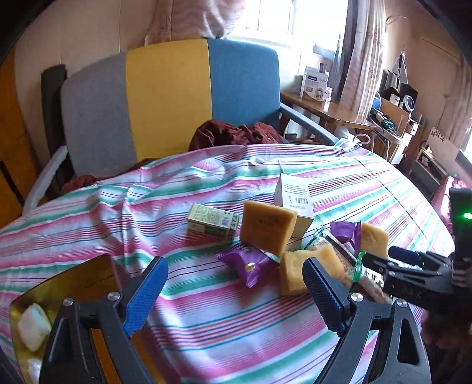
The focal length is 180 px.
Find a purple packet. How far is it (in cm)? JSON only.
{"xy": [248, 260], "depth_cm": 21.3}
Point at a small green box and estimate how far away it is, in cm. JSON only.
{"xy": [212, 220], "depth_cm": 25.0}
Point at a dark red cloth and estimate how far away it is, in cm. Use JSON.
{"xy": [233, 135], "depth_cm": 54.5}
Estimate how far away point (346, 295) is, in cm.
6.8
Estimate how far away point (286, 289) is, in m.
0.19
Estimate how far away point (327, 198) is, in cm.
35.3
